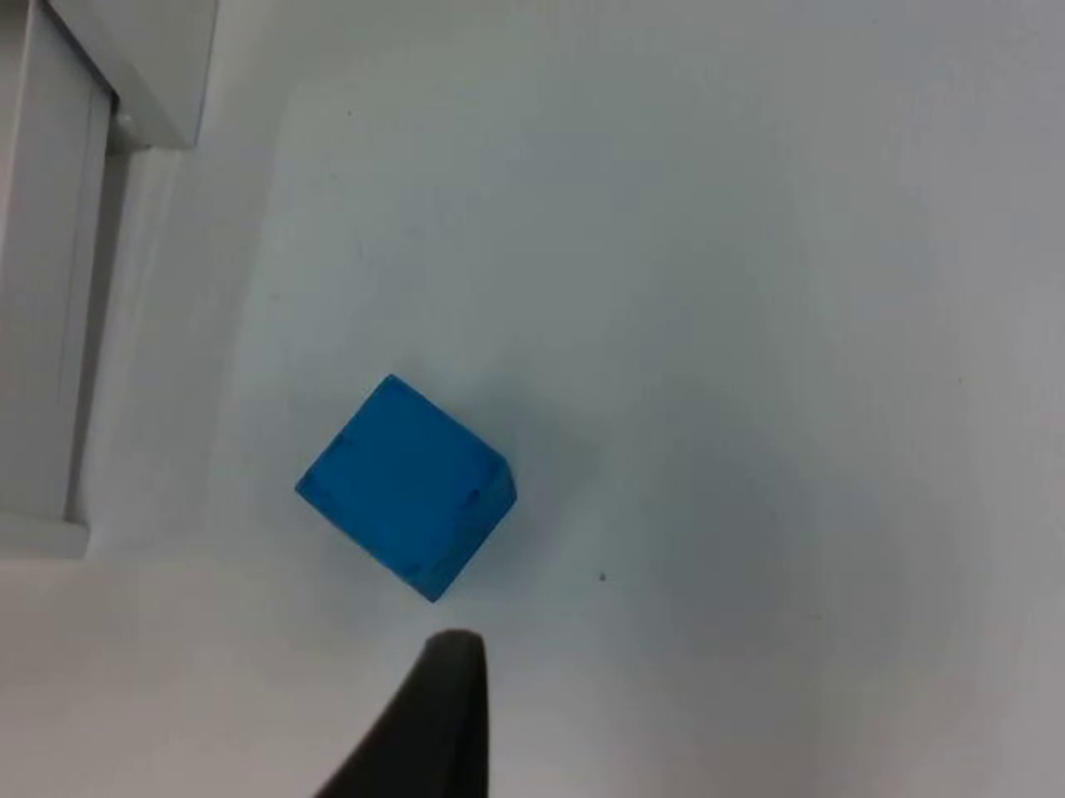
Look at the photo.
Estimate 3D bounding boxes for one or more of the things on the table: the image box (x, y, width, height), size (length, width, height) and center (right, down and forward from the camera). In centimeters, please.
blue cube: [296, 376, 220, 226]; [5.2, 5.0, 5.5]; [-3.9, 3.5, 34.6] cm

